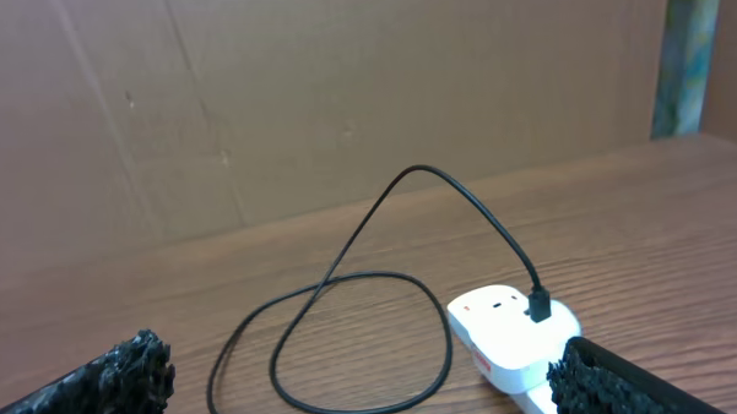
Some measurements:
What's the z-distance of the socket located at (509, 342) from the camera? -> Along the camera's viewing axis, the socket located at (509, 342) is 25.5 cm out.
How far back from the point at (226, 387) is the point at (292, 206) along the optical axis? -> Relative to the point at (226, 387), the point at (292, 206) is further back by 29.9 cm.
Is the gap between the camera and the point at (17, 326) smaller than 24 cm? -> no
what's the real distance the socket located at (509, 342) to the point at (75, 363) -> The distance from the socket located at (509, 342) to the point at (75, 363) is 43.7 cm.
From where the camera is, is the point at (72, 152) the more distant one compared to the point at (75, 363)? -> yes
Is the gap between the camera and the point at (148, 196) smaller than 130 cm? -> yes
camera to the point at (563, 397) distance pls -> The depth of the point at (563, 397) is 9.3 cm.
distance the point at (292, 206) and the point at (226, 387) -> In the real scene, the point at (292, 206) and the point at (226, 387) are separated by 33.8 cm, point to point.
